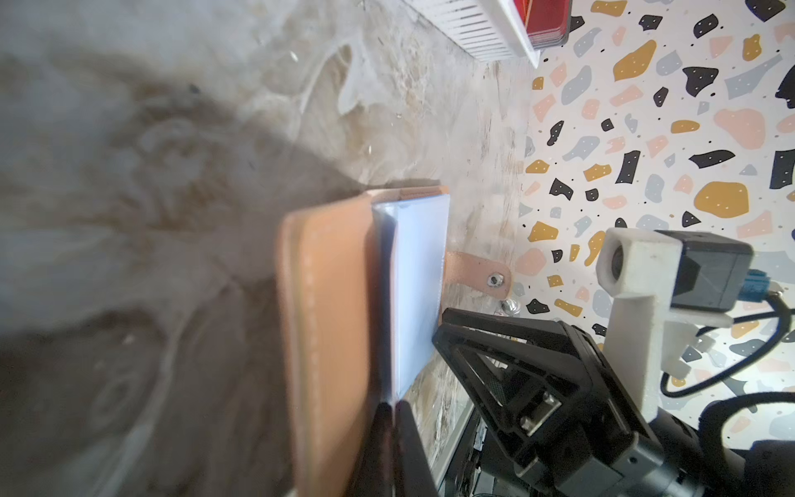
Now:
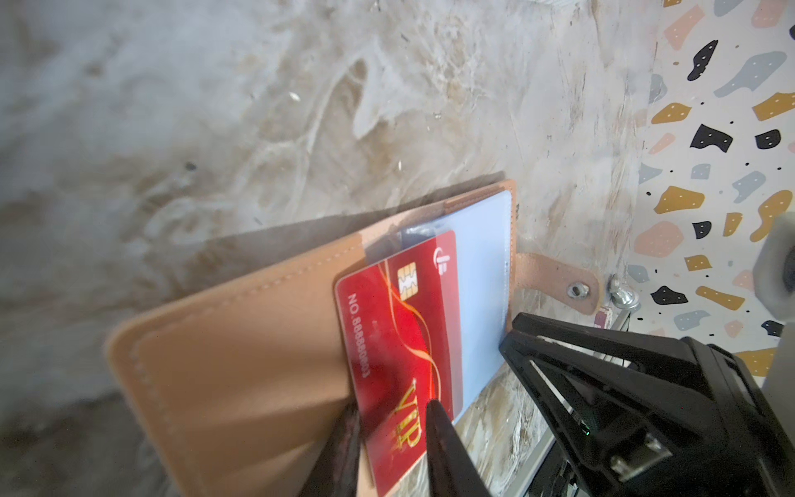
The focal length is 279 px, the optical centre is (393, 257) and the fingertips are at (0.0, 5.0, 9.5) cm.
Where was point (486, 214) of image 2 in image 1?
[431, 209]
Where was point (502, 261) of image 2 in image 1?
[441, 256]
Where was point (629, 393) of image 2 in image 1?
[532, 362]
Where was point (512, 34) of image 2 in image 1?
[449, 70]
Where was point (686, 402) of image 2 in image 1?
[566, 363]
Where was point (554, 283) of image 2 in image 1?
[476, 276]
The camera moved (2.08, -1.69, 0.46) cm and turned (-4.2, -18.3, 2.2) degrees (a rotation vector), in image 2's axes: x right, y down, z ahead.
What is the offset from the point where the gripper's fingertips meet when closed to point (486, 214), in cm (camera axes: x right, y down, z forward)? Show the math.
Same point in image 1: (431, 209)
Lens distortion: small
Without the rotation = (431, 209) rotated by (4.2, 18.3, -2.2) degrees = (528, 178)
Parallax in x = 528 - 486 = 42 px
Pixels from centre = 528 - 393 = 135 px
Depth = (focal length × move right - pixels from centre × move ahead) / parallax = (279 × 2.08 - 135 × 0.46) / 42 = (580.32 - 62.1) / 42 = 518.22 / 42 = 12.3 cm
Right of the camera = (x - centre x) × depth / focal length = (486 - 393) × 12.3 / 279 = 4.1 cm
Down from the camera = (y - centre y) × depth / focal length = (214 - 257) × 12.3 / 279 = -1.9 cm
Offset = (right, down, depth) - fingertips = (4.1, -1.9, 12.3) - (0.0, 5.0, 9.5) = (4.1, -6.9, 2.8) cm
Between the fingers? no
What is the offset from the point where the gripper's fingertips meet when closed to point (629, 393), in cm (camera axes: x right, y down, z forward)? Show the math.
Same point in image 1: (532, 362)
Lens distortion: small
Without the rotation = (532, 362) rotated by (4.2, 18.3, -2.2) degrees = (668, 354)
Parallax in x = 668 - 629 = 39 px
Pixels from centre = 668 - 393 = 275 px
Depth = (focal length × move right - pixels from centre × move ahead) / parallax = (279 × 2.08 - 275 × 0.46) / 39 = (580.32 - 126.5) / 39 = 453.82 / 39 = 11.6 cm
Right of the camera ≈ 9.9 cm
Down from the camera ≈ 5.3 cm
Offset = (right, down, depth) - fingertips = (9.9, 5.3, 11.6) - (0.0, 5.0, 9.5) = (9.9, 0.3, 2.1) cm
Between the fingers? no
